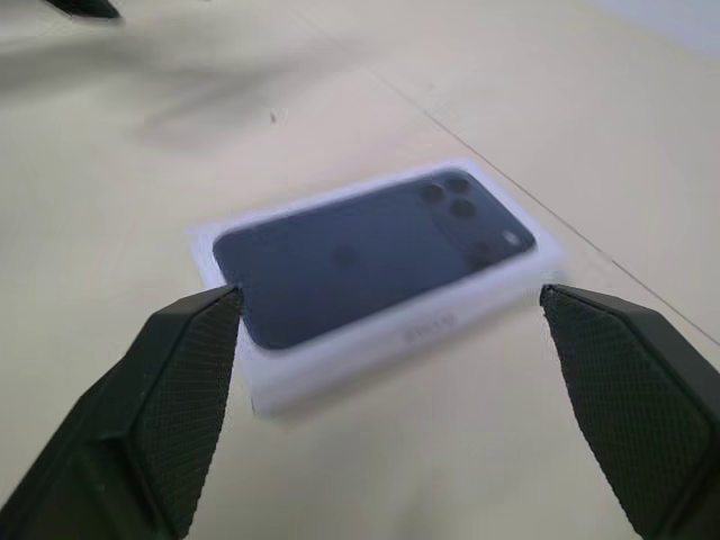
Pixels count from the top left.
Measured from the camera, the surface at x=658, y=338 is 2.7 inches away.
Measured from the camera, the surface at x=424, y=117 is 14.2 inches away.
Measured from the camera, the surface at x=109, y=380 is 2.5 inches away.
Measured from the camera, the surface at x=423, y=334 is 8.2 inches away.
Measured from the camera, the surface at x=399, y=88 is 15.4 inches away.
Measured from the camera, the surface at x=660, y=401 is 2.5 inches away.
